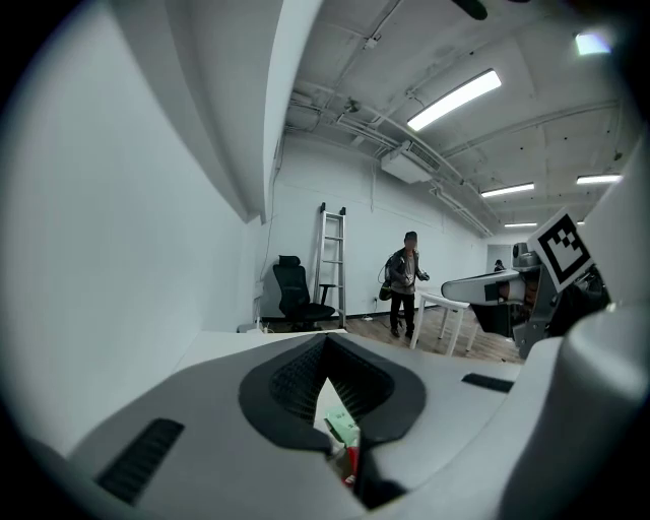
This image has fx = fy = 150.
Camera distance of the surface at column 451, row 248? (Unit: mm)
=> 3807 millimeters
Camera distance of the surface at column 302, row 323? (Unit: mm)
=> 2007 millimeters
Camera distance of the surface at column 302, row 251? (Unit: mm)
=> 2294 millimeters
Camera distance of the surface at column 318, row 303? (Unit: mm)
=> 2228 millimeters
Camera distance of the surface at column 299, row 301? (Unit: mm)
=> 1997 millimeters
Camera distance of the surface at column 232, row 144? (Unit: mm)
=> 468 millimeters
